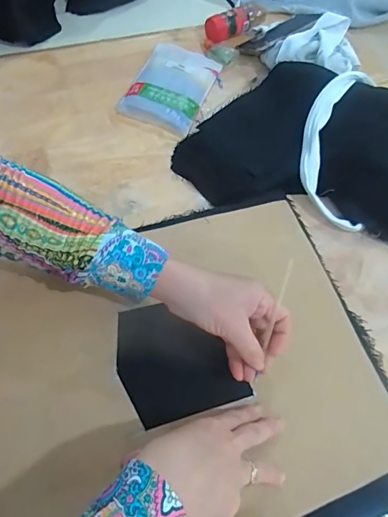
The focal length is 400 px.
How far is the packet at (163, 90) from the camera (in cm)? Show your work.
Edge pixels: (190, 50), (149, 123)
True size ≈ 13.1 cm
Apparent size = √((190 - 149)² + (123 - 50)²) = 84 px
Distance = focal length · true size / apparent size = 400 · 13.1 / 84 = 62.4 cm
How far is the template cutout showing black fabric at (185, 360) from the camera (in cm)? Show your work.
Edge pixels: (118, 377), (223, 343)
True size ≈ 11.3 cm
Apparent size = √((223 - 118)² + (377 - 343)²) = 110 px
Distance = focal length · true size / apparent size = 400 · 11.3 / 110 = 41.1 cm
